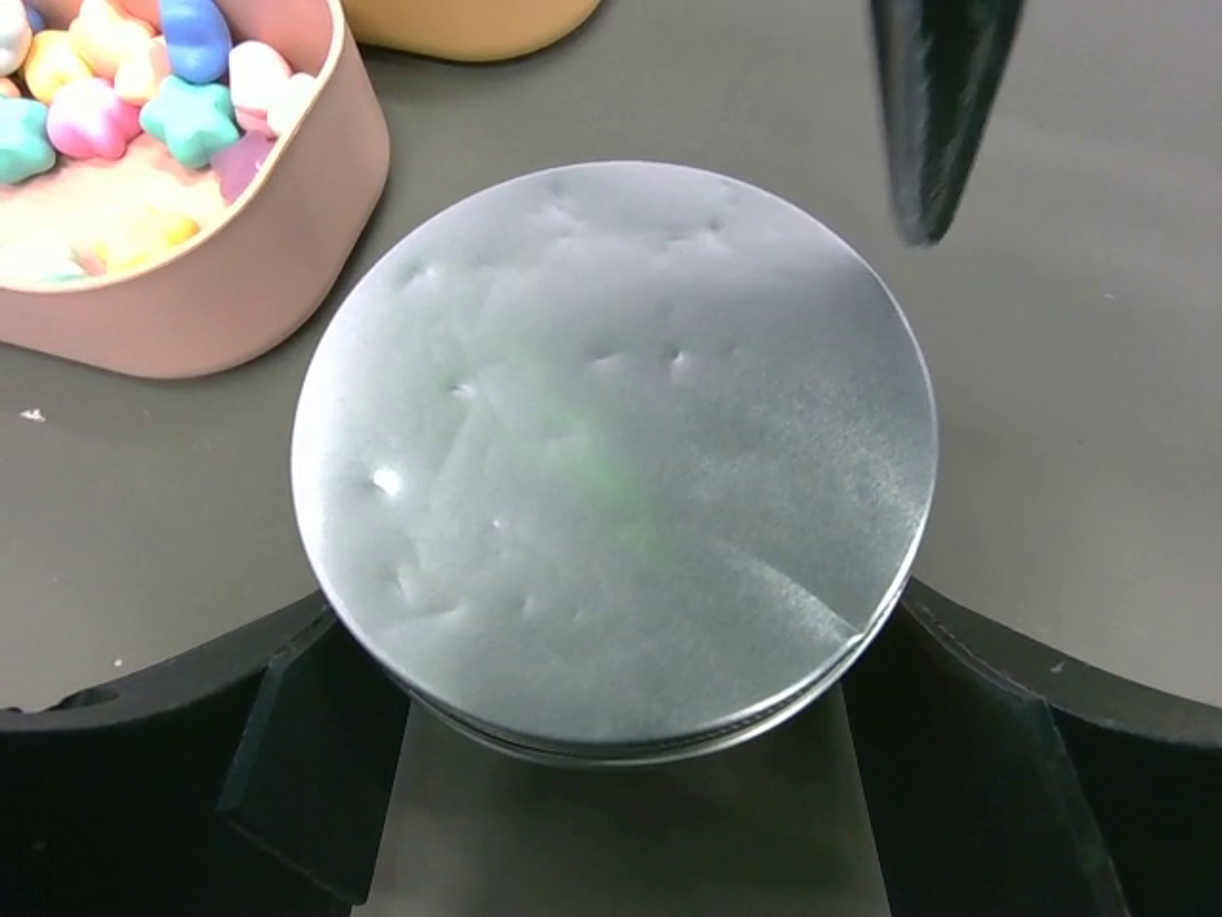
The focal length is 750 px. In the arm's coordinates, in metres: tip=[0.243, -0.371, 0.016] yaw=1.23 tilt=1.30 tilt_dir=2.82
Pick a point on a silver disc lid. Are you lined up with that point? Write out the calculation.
Silver disc lid: pixel (617, 430)
Spot straight below the gripper: (625, 555)
Error right in the picture: about 0.004 m
Error up in the picture: about -0.004 m
Picture right, in the arm's axes = (cos(yaw), sin(yaw)) = (cos(1.23), sin(1.23)) = (0.334, 0.942)
Picture up, in the arm's axes = (-sin(yaw), cos(yaw)) = (-0.942, 0.334)
Move = error right * picture right + error up * picture up = 0.004 * (0.334, 0.942) + (-0.004) * (-0.942, 0.334) = (0.005, 0.002) m
Target = tip + move = (0.243, -0.371) + (0.005, 0.002) = (0.248, -0.369) m
Distance to move = sqrt(0.005^2 + 0.002^2) = 0.005 m
Lined up (within 0.02 m)? 0.005 < 0.02, so yes
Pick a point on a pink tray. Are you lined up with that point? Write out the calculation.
Pink tray: pixel (243, 285)
Spot straight below the gripper: (625, 555)
Error right in the picture: about -0.078 m
Error up in the picture: about 0.053 m
Picture right, in the arm's axes = (cos(yaw), sin(yaw)) = (cos(1.23), sin(1.23)) = (0.334, 0.942)
Picture up, in the arm's axes = (-sin(yaw), cos(yaw)) = (-0.942, 0.334)
Move = error right * picture right + error up * picture up = -0.078 * (0.334, 0.942) + 0.053 * (-0.942, 0.334) = (-0.076, -0.056) m
Target = tip + move = (0.243, -0.371) + (-0.076, -0.056) = (0.167, -0.427) m
Distance to move = sqrt((-0.076)^2 + (-0.056)^2) = 0.094 m
Lined up (within 0.02 m)? 0.094 >= 0.02, so no
